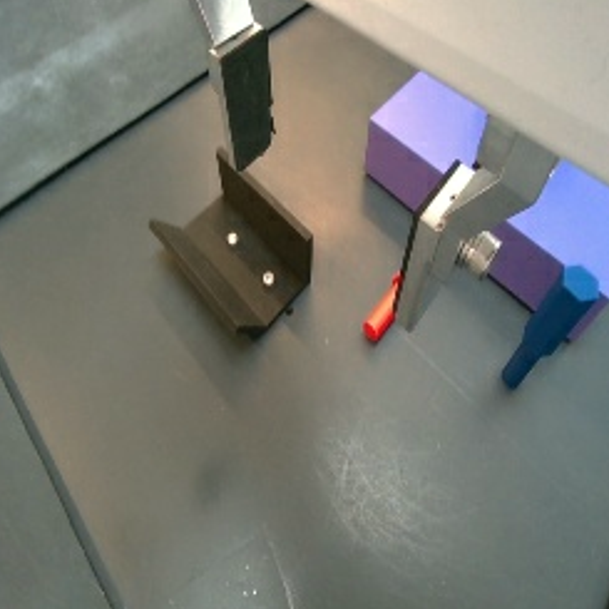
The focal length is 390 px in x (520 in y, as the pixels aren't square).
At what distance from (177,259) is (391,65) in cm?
35.2

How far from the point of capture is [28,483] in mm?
264

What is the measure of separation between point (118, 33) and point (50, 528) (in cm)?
39.3

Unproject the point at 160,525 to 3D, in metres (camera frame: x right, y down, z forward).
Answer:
(-0.101, 0.117, 0.271)

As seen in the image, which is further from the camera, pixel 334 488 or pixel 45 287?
pixel 45 287

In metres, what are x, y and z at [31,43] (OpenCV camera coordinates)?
(-0.284, -0.204, 0.395)

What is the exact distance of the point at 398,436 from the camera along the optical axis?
29.9 centimetres

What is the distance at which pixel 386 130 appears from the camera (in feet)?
1.208

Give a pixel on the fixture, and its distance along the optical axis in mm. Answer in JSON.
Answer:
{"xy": [237, 264], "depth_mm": 360}

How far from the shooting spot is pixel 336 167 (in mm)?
424

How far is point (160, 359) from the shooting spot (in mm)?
326

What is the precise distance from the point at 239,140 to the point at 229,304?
0.551 feet

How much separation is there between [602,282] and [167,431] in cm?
34.3

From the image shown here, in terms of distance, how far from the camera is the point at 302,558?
0.864 ft

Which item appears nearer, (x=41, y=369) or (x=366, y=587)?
(x=366, y=587)

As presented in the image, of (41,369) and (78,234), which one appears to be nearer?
(41,369)

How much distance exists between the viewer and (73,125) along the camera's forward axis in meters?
0.420

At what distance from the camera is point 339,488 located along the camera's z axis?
0.283 metres
